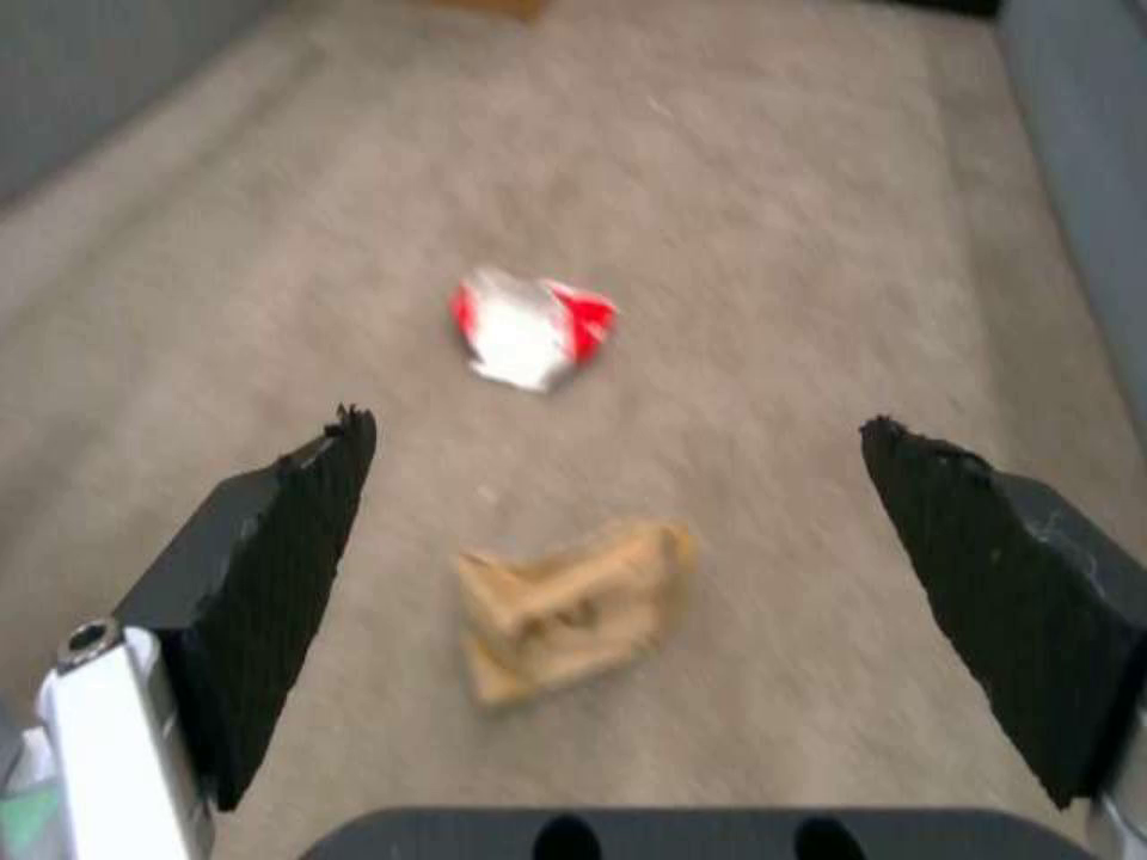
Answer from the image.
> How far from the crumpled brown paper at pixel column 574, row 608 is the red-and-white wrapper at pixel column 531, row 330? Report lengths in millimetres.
My estimate is 246 millimetres.
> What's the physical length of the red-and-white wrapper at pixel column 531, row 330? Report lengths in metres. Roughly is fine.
It comes to about 0.15 metres.
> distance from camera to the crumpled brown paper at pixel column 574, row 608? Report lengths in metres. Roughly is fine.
0.40 metres, roughly.
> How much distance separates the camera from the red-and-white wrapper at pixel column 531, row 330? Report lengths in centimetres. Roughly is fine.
About 57 centimetres from the camera.
